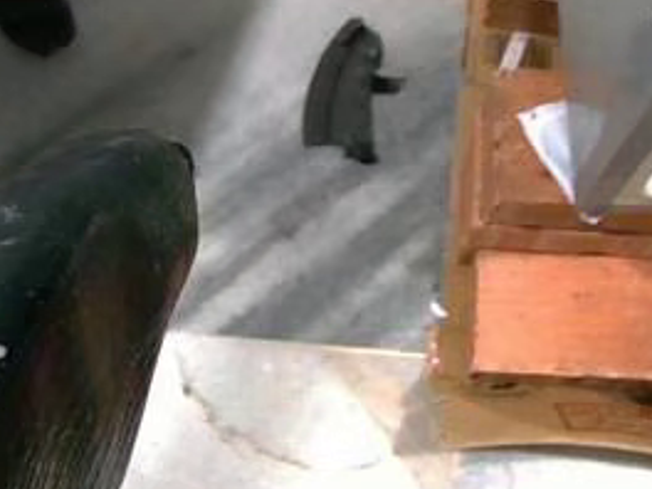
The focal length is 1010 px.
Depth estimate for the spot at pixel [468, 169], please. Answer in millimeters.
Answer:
743 mm
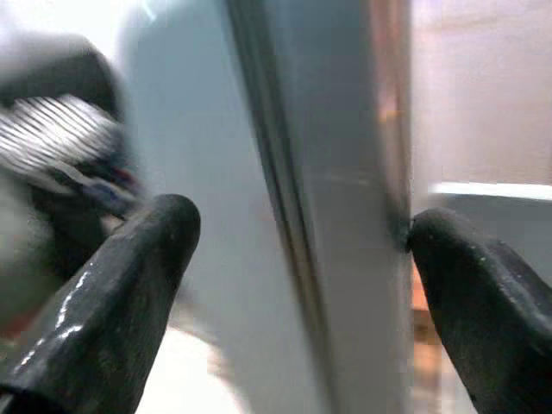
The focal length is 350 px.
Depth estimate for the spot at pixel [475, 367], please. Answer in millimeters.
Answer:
71 mm
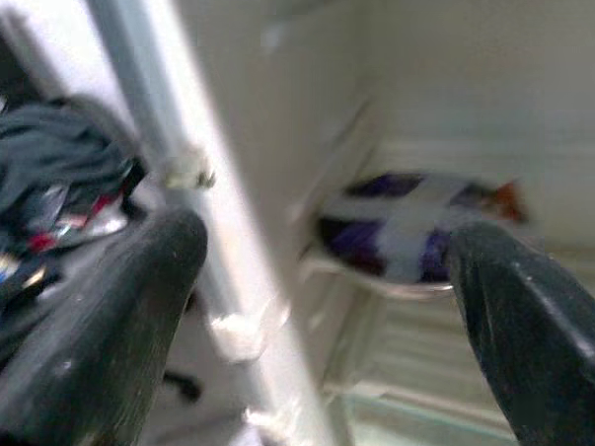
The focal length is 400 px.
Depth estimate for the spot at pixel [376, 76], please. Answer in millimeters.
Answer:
443 mm
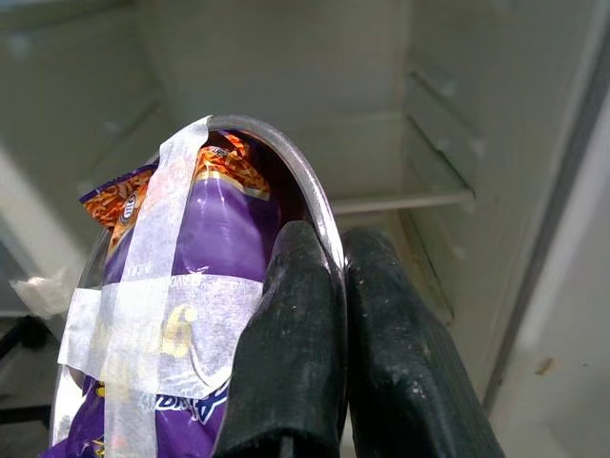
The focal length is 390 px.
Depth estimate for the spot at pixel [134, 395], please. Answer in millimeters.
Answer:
113 mm
